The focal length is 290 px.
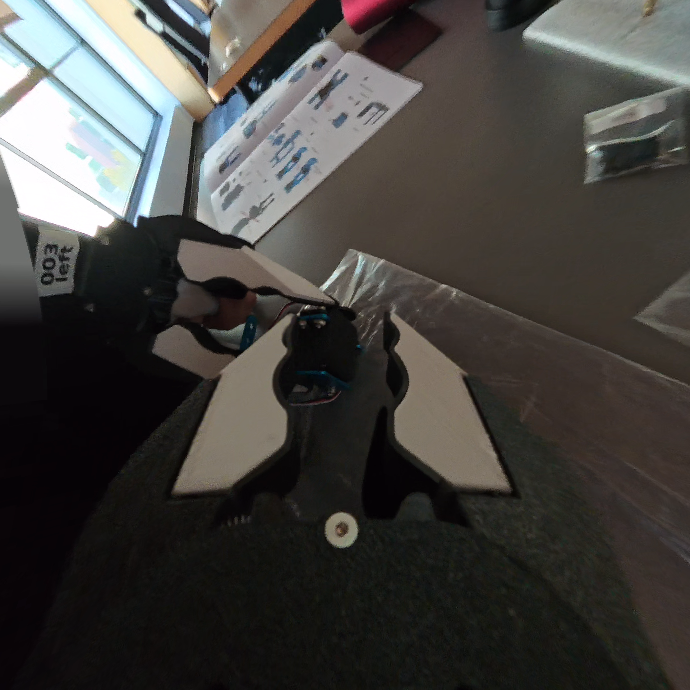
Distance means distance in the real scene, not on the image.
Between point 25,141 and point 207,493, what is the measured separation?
3.297 m

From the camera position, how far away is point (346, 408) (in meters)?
0.196

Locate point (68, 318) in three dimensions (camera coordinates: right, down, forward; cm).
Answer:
(-19.2, -1.8, 20.1)

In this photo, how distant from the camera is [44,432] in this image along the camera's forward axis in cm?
19.6

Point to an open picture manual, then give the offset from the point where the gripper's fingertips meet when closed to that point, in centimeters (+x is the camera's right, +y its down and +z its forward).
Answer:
(298, 142), offset (-6.1, -25.5, 23.3)

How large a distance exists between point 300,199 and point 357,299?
176 mm

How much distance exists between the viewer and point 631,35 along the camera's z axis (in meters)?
0.189

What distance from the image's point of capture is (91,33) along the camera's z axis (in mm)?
3098

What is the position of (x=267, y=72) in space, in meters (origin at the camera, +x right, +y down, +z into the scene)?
(-0.289, -1.017, 1.080)

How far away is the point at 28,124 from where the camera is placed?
210.3 cm

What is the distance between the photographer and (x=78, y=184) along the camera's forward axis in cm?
223.3

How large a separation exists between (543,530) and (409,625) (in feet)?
0.105

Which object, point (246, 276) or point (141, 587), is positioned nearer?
point (141, 587)

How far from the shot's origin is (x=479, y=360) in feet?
0.537

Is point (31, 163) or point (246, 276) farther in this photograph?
point (31, 163)

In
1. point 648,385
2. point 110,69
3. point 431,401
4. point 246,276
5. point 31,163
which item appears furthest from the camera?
point 110,69

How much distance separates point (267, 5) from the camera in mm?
848

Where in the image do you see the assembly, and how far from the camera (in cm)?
[325,347], 16.3 cm

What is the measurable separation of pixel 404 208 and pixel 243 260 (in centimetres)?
14.6
